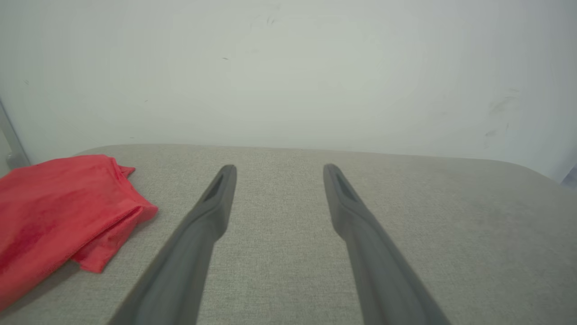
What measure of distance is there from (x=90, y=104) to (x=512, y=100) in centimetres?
122.1

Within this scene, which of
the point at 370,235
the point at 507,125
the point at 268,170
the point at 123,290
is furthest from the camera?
the point at 507,125

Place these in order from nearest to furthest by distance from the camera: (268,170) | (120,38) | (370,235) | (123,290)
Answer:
(370,235) < (123,290) < (268,170) < (120,38)

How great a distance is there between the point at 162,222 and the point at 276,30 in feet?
1.54

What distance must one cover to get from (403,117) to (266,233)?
57.4cm

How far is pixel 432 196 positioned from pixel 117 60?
2.391ft

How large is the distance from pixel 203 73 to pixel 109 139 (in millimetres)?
338

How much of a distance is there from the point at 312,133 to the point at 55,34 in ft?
2.20

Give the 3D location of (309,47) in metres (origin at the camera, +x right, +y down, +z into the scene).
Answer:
(0.057, -0.266, 0.538)

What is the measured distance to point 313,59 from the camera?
21.78 inches

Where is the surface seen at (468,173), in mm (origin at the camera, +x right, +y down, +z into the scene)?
(383, 38, 452)

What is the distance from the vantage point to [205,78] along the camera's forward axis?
21.80 inches

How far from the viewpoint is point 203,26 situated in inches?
19.72

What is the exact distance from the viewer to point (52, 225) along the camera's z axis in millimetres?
205

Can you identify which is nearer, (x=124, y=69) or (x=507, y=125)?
(x=124, y=69)

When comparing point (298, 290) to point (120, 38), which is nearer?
point (298, 290)

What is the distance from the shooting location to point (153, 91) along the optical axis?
1.834ft

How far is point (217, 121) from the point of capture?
1.997 feet

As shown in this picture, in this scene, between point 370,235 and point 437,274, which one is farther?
point 437,274

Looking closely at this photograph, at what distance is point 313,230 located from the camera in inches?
10.68

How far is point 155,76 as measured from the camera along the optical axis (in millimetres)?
543

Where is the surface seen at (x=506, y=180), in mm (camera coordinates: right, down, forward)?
(465, 52, 445)

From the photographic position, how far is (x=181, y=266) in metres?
0.06
